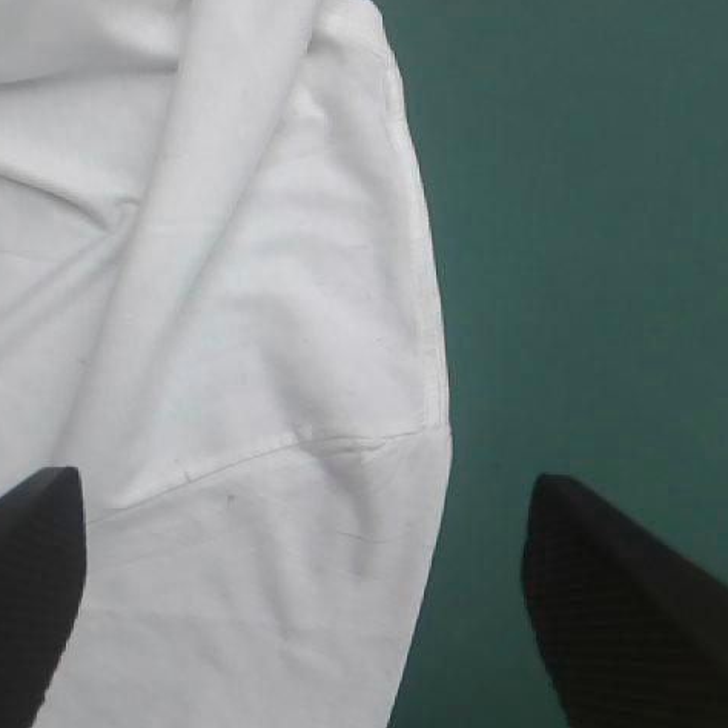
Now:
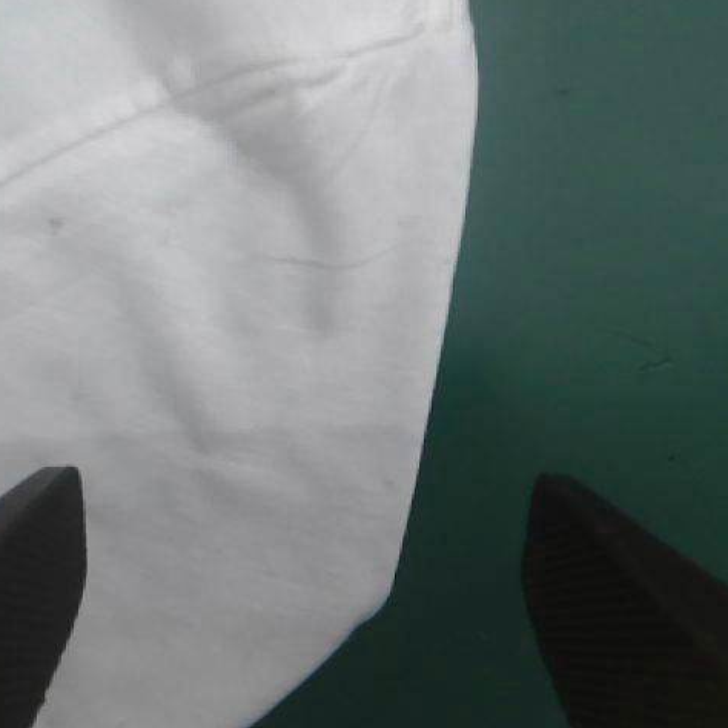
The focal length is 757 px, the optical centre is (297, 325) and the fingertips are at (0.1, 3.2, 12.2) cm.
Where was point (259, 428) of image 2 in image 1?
[319, 630]
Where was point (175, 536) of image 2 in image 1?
[263, 690]
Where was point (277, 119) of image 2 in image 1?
[351, 462]
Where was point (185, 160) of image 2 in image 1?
[300, 474]
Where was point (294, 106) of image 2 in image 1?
[360, 458]
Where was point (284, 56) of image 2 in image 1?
[358, 434]
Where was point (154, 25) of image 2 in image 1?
[296, 408]
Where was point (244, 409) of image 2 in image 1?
[313, 617]
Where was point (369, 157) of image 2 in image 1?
[394, 487]
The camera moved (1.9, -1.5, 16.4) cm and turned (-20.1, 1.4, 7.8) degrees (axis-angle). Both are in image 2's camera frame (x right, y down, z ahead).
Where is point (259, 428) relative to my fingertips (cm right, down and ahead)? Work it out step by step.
Match in image 1: (319, 630)
Lens distortion: small
With the camera's turn undone = (319, 630) rotated by (20.1, -1.4, -7.8) degrees = (320, 346)
Parallax in y = 346 - 428 = -82 px
Pixels from centre = 346 - 325 = 21 px
Depth = (focal length * move down - pixels from centre * move ahead) / parallax = (757 * (-1.5) - 21 * 16.4) / (-82) = (-1135.5 - 344.4) / (-82) = -1479.9 / (-82) = 18.0 cm
Right of the camera = (x - centre x) * depth / focal length = (259 - 297) * 18.0 / 757 = -0.9 cm
Down from the camera = (y - centre y) * depth / focal length = (428 - 325) * 18.0 / 757 = 2.4 cm
Offset = (right, down, depth) - fingertips = (-0.9, 2.4, 18.0) - (0.1, 3.2, 12.2) = (-1.0, -0.8, 5.8) cm
If I closed now, would that point be between the fingertips? no
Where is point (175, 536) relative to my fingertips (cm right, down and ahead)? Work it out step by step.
Match in image 1: (263, 690)
Lens distortion: small
With the camera's turn undone = (263, 690) rotated by (20.1, -1.4, -7.8) degrees = (277, 403)
Parallax in y = 403 - 536 = -133 px
Pixels from centre = 403 - 325 = 78 px
Depth = (focal length * move down - pixels from centre * move ahead) / parallax = (757 * (-1.5) - 78 * 16.4) / (-133) = (-1135.5 - 1279.2) / (-133) = -2414.7 / (-133) = 18.2 cm
Right of the camera = (x - centre x) * depth / focal length = (175 - 297) * 18.2 / 757 = -2.9 cm
Down from the camera = (y - centre y) * depth / focal length = (536 - 325) * 18.2 / 757 = 5.1 cm
Offset = (right, down, depth) - fingertips = (-2.9, 5.1, 18.2) - (0.1, 3.2, 12.2) = (-3.0, 1.9, 6.0) cm
If I closed now, would that point be between the fingertips? no
